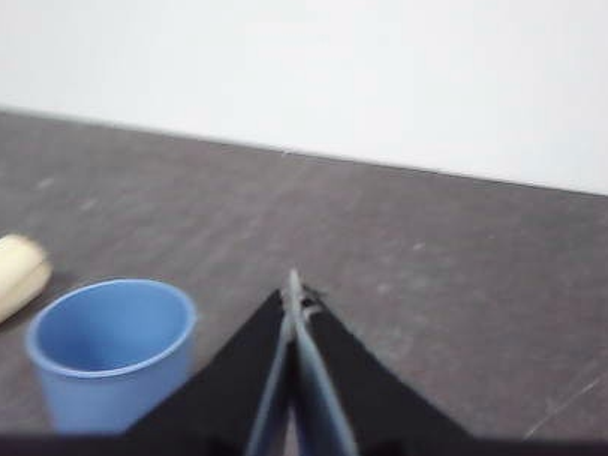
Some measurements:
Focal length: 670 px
> From where this photo was taken, how far away is the cup at (110, 351), in mm?
380 mm.
> Where along the depth axis is the point at (584, 248), counting from the camera, in mm?
646 mm.
> For this image, determine the depth of the point at (141, 137). Measure in mm.
862 mm.
